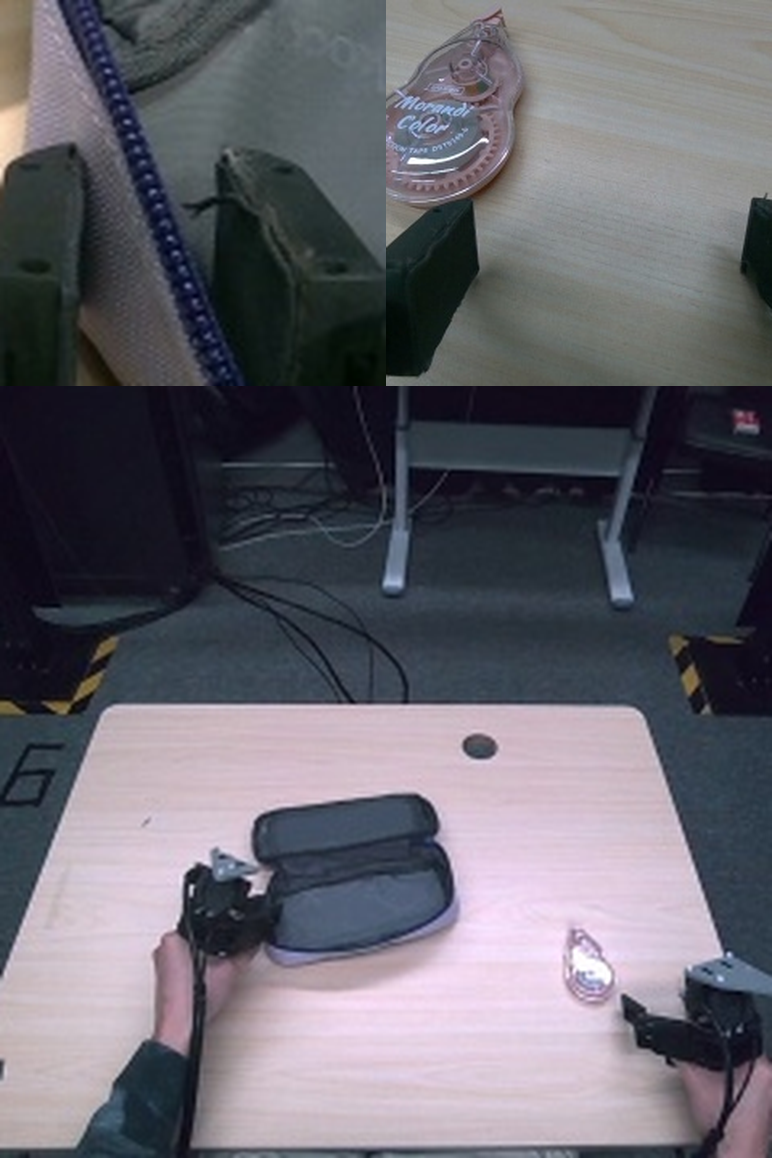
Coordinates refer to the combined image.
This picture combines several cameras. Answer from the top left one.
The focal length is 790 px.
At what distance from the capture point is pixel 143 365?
0.298ft

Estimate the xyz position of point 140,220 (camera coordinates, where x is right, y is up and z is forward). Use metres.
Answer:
(-0.006, -0.003, 0.090)

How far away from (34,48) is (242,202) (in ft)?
0.121

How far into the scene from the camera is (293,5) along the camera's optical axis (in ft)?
0.462

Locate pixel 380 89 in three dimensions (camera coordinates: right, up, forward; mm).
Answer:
(31, 17, 137)

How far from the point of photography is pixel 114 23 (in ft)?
0.414

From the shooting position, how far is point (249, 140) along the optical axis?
4.80 inches

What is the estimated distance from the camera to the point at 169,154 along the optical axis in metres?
0.115

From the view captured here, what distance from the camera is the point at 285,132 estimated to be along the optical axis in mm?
126

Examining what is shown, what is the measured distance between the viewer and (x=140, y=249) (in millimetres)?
90

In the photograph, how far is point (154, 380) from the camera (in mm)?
90

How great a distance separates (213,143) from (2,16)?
0.046 metres

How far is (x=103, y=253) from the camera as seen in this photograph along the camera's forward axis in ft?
0.310

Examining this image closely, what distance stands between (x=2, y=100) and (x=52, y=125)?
30mm

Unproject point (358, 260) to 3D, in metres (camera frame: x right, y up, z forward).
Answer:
(0.016, -0.007, 0.082)
